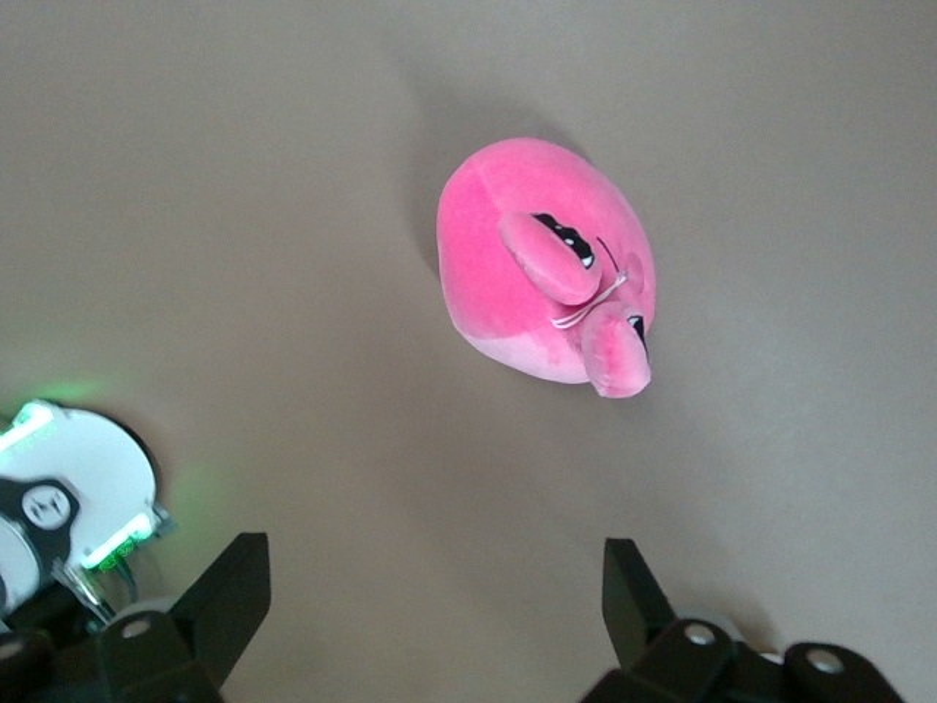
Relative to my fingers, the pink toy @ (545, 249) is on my right.
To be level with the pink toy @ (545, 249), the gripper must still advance 134 mm.
